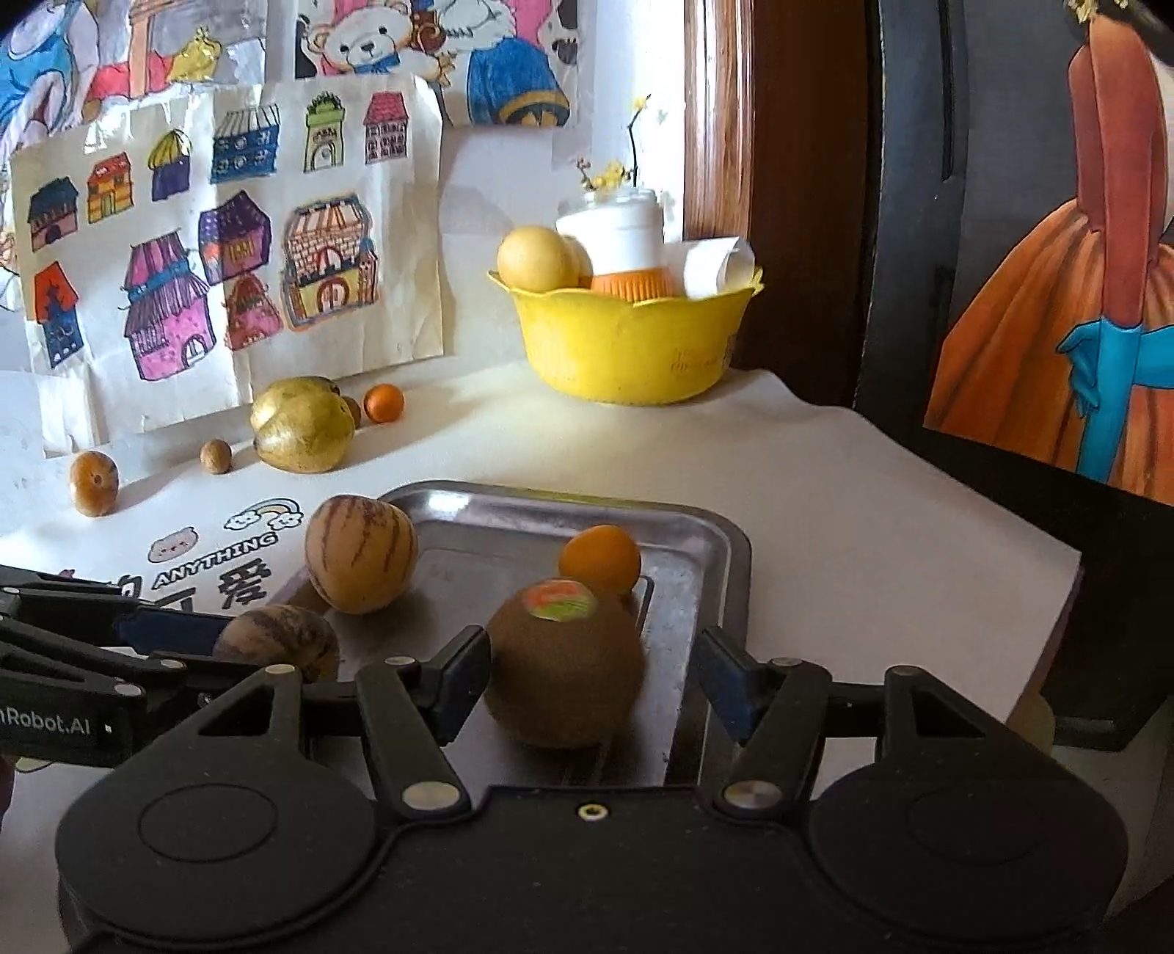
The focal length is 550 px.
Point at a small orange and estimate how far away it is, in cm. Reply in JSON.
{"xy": [601, 558], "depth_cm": 22.5}
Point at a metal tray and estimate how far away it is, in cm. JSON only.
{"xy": [486, 541], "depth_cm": 27.9}
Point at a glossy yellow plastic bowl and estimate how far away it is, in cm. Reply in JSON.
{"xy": [593, 346], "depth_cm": 36.8}
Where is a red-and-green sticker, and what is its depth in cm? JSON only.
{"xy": [560, 601], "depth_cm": 14.0}
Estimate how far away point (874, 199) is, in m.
0.493
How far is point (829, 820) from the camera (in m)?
0.049
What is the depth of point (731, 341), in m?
0.395
